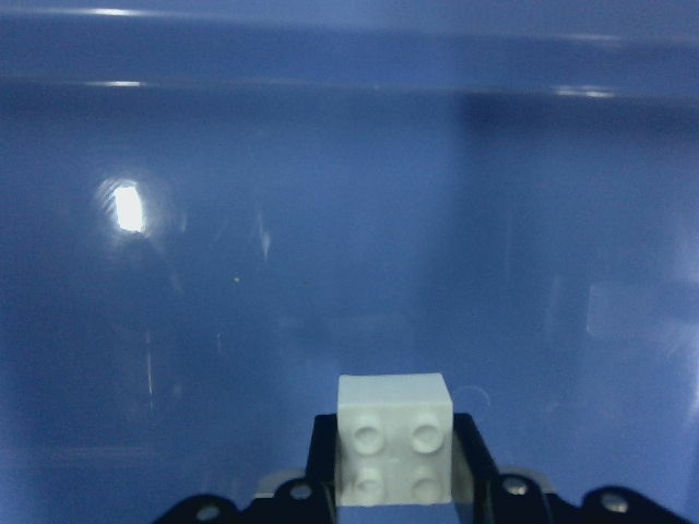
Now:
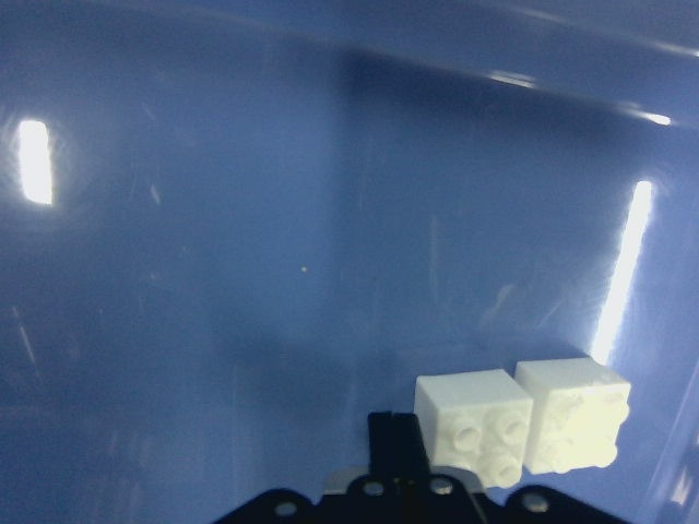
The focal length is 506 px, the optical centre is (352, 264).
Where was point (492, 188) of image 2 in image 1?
[409, 187]
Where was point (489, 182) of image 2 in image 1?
[406, 182]
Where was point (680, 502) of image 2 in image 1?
out of view
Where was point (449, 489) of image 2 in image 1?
on the gripper
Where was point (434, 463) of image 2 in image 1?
on the gripper
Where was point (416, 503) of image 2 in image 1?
on the gripper
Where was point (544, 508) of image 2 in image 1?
on the gripper
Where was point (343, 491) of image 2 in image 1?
on the gripper
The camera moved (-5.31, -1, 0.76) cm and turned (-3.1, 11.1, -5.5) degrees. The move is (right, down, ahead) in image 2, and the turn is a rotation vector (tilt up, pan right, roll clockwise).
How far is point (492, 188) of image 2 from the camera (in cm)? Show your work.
Same point in image 1: (409, 187)
Lens distortion: small
Corrected for the turn = (409, 187) rotated by (3.1, -11.1, 5.5) degrees = (319, 160)
Shift in x = 319 - 492 = -173 px
Pixels from centre = 319 - 352 = -33 px
Depth = (focal length × move right - pixels from centre × move ahead) / shift = (506 × (-5.31) - (-33) × 0.76) / (-173) = (-2686.86 - (-25.08)) / (-173) = -2661.78 / (-173) = 15.4 cm
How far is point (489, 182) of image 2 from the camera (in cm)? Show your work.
Same point in image 1: (406, 182)
Lens distortion: small
Corrected for the turn = (406, 182) rotated by (3.1, -11.1, 5.5) degrees = (317, 155)
Shift in x = 317 - 489 = -172 px
Pixels from centre = 317 - 352 = -35 px
Depth = (focal length × move right - pixels from centre × move ahead) / shift = (506 × (-5.31) - (-35) × 0.76) / (-172) = (-2686.86 - (-26.6)) / (-172) = -2660.26 / (-172) = 15.5 cm
